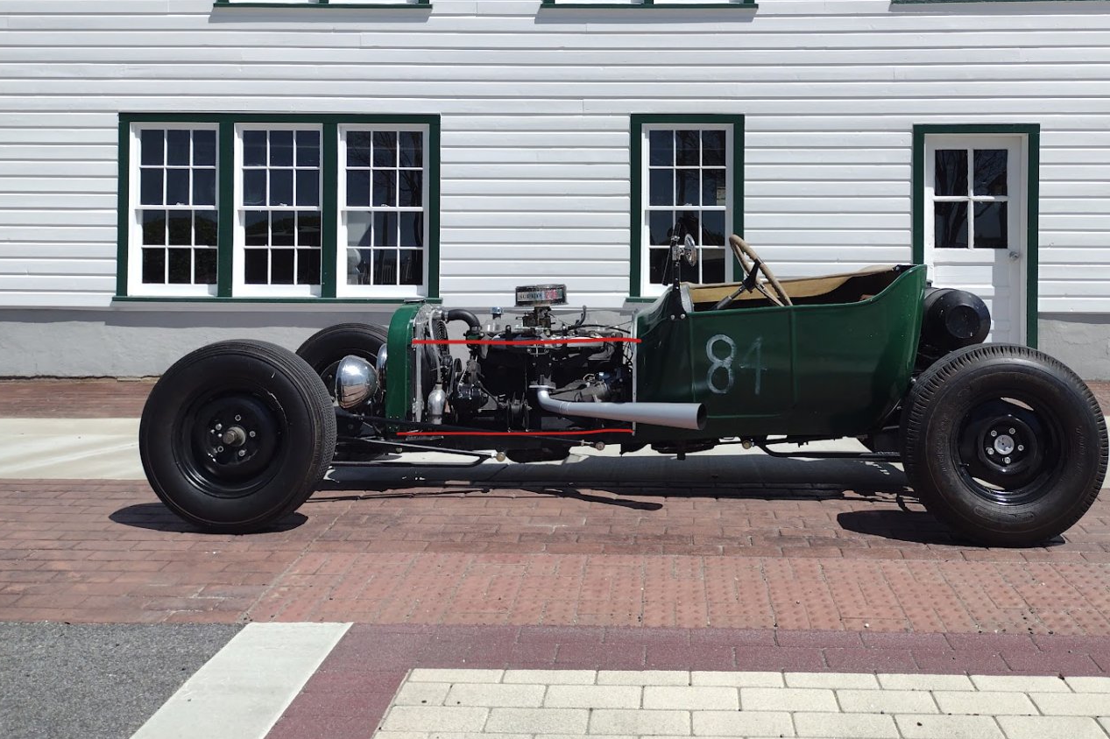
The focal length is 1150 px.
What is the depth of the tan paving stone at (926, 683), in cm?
404.7
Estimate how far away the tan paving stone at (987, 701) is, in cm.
386.7
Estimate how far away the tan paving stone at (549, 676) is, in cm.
406.6
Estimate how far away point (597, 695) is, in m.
3.902
